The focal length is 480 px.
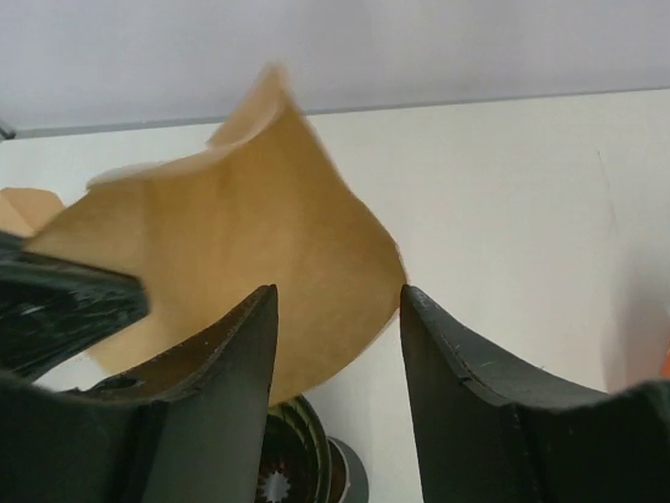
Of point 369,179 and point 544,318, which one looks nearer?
point 544,318

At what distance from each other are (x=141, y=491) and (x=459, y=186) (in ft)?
1.726

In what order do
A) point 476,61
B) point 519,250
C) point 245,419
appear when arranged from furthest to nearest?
point 476,61, point 519,250, point 245,419

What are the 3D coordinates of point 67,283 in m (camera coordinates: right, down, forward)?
(-0.068, 0.008, 0.121)

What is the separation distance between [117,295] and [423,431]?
0.090 metres

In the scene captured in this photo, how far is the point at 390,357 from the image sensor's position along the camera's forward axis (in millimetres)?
463

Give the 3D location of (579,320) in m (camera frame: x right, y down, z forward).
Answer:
(0.231, 0.065, 0.443)

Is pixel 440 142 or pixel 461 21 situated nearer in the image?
pixel 461 21

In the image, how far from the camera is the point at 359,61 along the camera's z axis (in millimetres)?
587

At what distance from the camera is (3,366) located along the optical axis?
12.0 cm

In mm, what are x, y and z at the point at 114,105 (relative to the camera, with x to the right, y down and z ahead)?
(-328, -219, 706)

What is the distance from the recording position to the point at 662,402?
0.033 m

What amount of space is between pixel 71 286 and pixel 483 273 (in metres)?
0.425

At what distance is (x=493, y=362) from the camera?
0.283ft

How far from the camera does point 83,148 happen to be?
0.717 m

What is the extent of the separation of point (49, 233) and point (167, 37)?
55.4cm

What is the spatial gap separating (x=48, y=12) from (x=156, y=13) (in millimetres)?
141

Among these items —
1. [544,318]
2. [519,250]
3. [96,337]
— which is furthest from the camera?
[519,250]

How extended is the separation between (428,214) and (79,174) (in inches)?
19.93

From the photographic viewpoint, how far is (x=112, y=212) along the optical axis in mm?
132

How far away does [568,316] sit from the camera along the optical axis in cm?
44.7

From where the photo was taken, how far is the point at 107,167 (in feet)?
2.247

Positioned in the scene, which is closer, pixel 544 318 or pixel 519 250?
pixel 544 318
